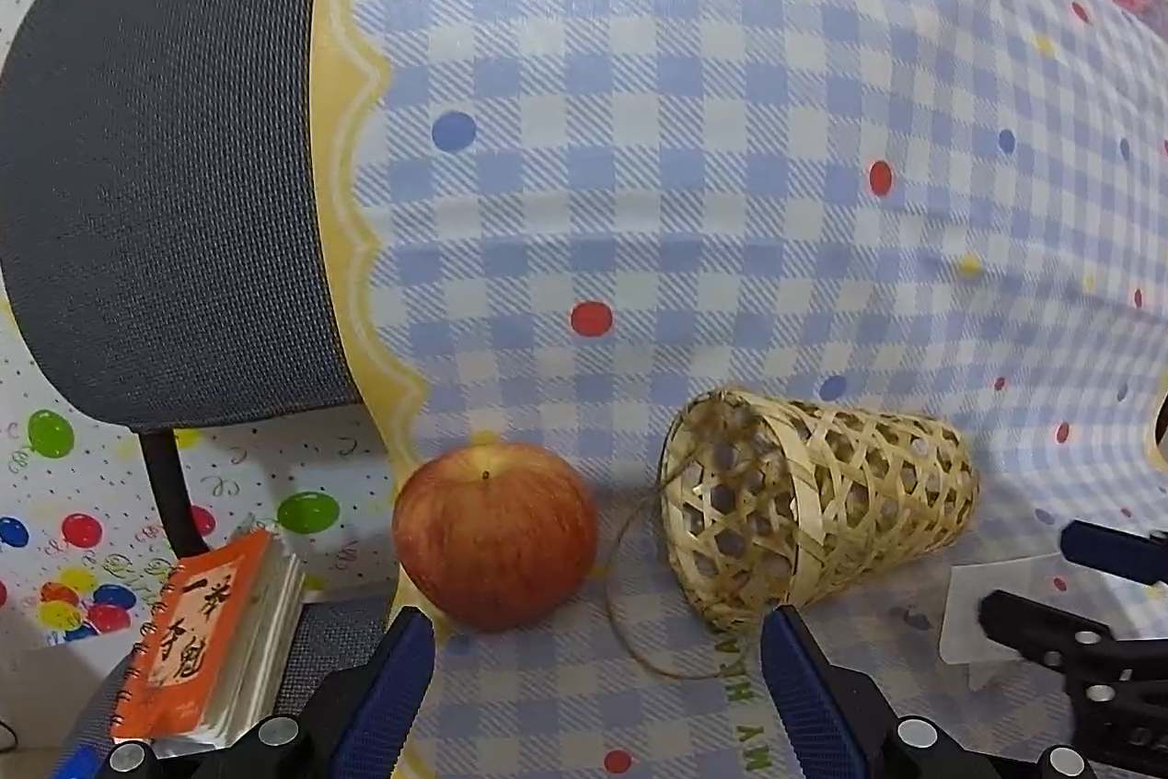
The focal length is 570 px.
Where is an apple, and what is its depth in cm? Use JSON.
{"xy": [494, 529], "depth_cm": 19.7}
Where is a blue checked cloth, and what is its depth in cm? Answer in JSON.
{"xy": [668, 72], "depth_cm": 15.4}
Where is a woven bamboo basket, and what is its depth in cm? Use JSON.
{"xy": [785, 499], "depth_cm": 17.8}
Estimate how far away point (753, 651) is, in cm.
20.6
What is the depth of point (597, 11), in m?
0.143
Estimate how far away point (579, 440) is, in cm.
24.0
